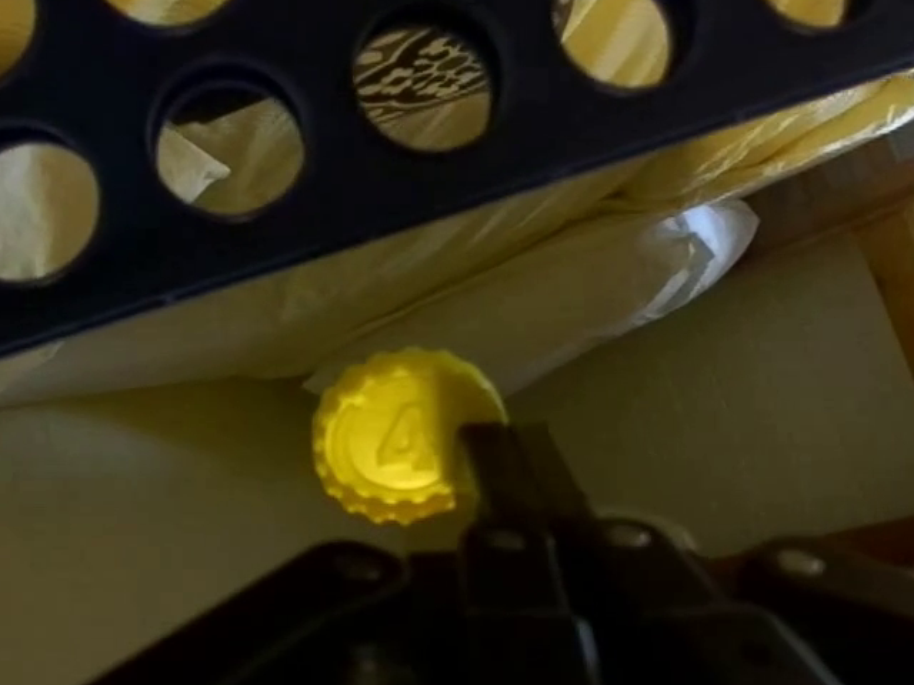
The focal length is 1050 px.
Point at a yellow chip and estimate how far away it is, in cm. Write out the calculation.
Position in the image: (393, 438)
Edges: (370, 521), (437, 350)
Apparent size = √((437 - 370)² + (521 - 350)²) = 184 px
Physical size ≈ 3.1 cm
Depth = focal length × physical size / apparent size = 1050 × 3.1 / 184 = 17.7 cm
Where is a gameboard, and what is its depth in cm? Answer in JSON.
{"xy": [100, 89], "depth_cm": 17.0}
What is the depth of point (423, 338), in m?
1.464
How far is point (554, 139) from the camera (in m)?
0.176
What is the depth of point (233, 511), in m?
1.662
